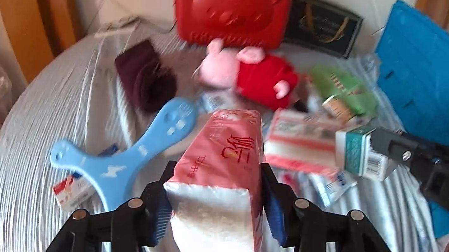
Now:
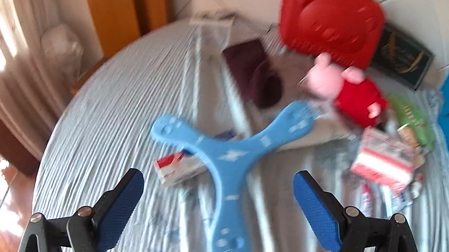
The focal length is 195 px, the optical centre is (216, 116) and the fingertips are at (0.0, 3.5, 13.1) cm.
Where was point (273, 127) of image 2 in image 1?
[149, 133]
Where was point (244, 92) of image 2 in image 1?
[130, 100]
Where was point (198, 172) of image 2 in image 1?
[90, 194]
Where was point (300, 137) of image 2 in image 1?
[182, 139]
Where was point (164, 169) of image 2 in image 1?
[59, 195]
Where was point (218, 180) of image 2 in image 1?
[103, 199]
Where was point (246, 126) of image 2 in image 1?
[128, 137]
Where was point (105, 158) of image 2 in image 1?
[23, 192]
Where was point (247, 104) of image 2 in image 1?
[136, 112]
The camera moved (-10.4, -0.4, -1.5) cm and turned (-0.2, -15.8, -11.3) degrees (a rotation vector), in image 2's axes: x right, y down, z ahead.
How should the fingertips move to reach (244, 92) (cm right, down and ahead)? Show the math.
Same point in image 1: (130, 100)
Lens distortion: too large to triangulate
Depth by eye ≈ 37.0 cm
Right of the camera = (x − centre x) × depth / focal length = (244 − 216) × 37.0 / 195 = 5.3 cm
Down from the camera = (y − centre y) × depth / focal length = (92 − 116) × 37.0 / 195 = -4.6 cm
From the fingertips = (right, down, depth) − fingertips = (5.3, -4.6, 37.0) − (0.0, 3.5, 13.1) = (5.3, -8.1, 23.9) cm
Would the fingertips close on that exact spot? no
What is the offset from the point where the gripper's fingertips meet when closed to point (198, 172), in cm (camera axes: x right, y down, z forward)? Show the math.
Same point in image 1: (90, 194)
Lens distortion: too large to triangulate
Depth by eye ≈ 27.1 cm
Right of the camera ≈ -2.6 cm
Down from the camera ≈ 8.1 cm
From the fingertips = (right, down, depth) − fingertips = (-2.6, 8.1, 27.1) − (0.0, 3.5, 13.1) = (-2.6, 4.6, 14.0) cm
Would the fingertips close on that exact spot? no
